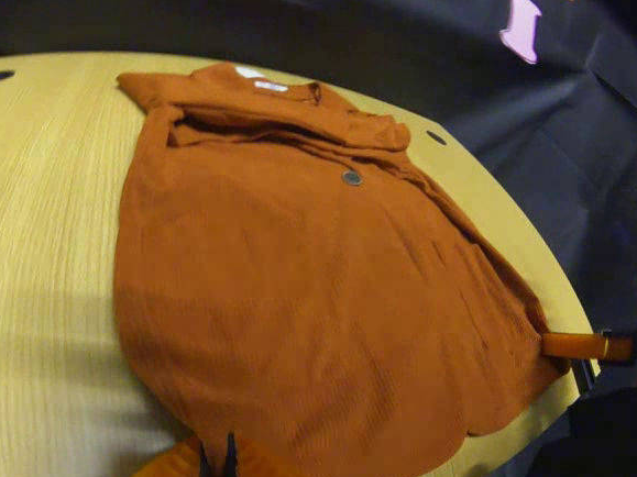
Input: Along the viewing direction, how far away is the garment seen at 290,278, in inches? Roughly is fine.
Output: 10 inches
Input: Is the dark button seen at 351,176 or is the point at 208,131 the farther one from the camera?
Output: the dark button seen at 351,176
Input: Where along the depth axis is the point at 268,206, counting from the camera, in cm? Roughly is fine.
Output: 29 centimetres
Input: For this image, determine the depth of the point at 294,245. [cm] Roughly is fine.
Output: 27 centimetres
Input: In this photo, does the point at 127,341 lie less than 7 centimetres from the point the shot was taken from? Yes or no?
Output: no
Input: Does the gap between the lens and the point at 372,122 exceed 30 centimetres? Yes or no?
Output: yes
